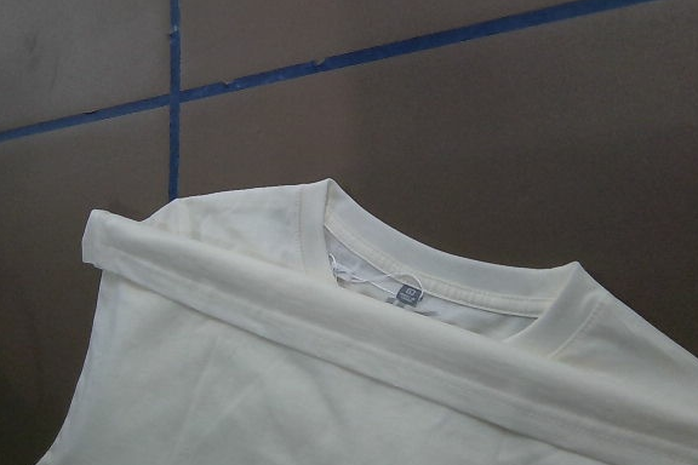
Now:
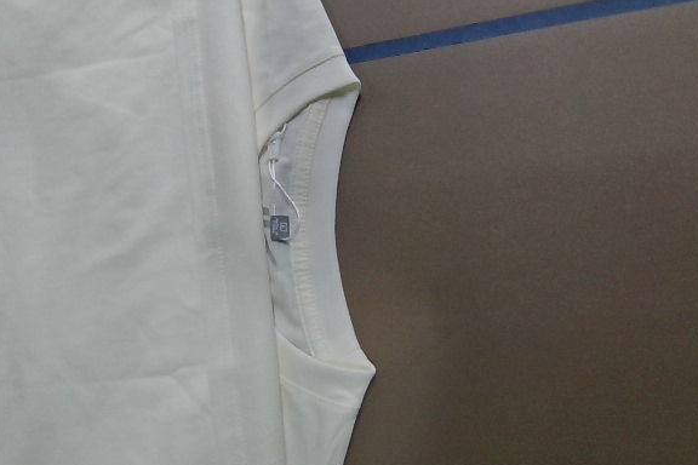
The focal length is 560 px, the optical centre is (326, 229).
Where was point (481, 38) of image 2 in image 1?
[513, 28]
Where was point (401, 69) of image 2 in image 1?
[441, 58]
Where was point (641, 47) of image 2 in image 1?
[657, 32]
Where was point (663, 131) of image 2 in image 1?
[676, 106]
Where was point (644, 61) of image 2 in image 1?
[660, 44]
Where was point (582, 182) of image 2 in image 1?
[601, 153]
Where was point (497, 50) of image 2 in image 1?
[526, 39]
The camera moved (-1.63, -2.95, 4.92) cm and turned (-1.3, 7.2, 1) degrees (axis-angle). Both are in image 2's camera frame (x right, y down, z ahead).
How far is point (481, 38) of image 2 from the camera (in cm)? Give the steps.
In image 1: (513, 28)
Lens distortion: small
Corrected for the turn = (513, 28) rotated by (1.3, -7.2, -1) degrees = (435, 18)
Shift in x = 435 - 481 = -46 px
Pixels from centre = 435 - 326 = 109 px
Depth = (focal length · move right - pixels from centre · move ahead) / shift = (560 · (-1.63) - 109 · 4.92) / (-46) = (-912.8 - 536.28) / (-46) = -1449.08 / (-46) = 31.5 cm
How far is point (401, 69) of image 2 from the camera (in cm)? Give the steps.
In image 1: (441, 58)
Lens distortion: small
Corrected for the turn = (441, 58) rotated by (1.3, -7.2, -1) degrees = (367, 46)
Shift in x = 367 - 401 = -34 px
Pixels from centre = 367 - 326 = 41 px
Depth = (focal length · move right - pixels from centre · move ahead) / shift = (560 · (-1.63) - 41 · 4.92) / (-34) = (-912.8 - 201.72) / (-34) = -1114.52 / (-34) = 32.8 cm
